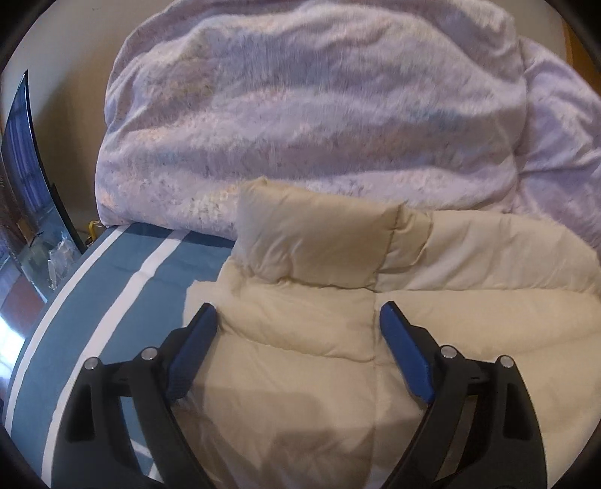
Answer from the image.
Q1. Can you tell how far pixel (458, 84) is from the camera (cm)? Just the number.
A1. 13.1

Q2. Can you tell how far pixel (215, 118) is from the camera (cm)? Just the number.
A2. 20.2

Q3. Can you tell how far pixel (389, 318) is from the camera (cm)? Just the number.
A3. 10.9

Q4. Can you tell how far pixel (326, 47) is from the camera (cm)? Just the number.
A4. 14.5

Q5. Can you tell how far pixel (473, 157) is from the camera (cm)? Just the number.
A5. 16.9

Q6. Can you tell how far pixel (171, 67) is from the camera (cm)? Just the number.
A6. 17.5

